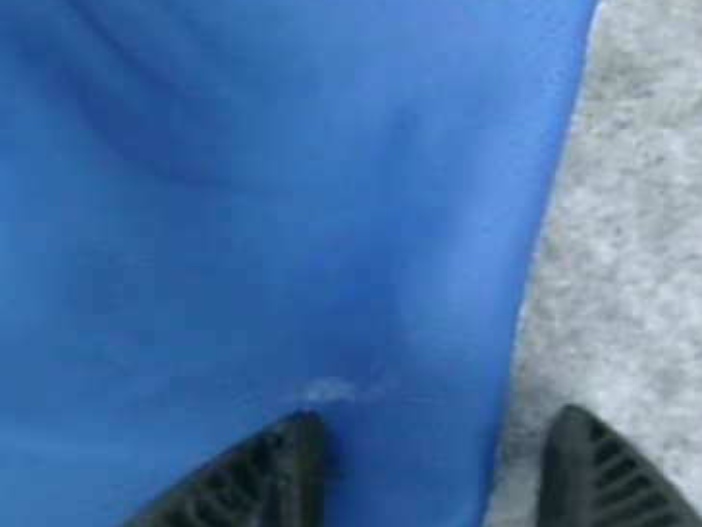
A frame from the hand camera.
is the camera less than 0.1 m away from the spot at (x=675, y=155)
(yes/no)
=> No.
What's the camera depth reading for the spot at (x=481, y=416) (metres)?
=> 0.130 m.
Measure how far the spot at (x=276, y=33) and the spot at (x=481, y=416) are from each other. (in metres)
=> 0.066 m.
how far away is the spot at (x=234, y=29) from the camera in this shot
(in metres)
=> 0.138 m.
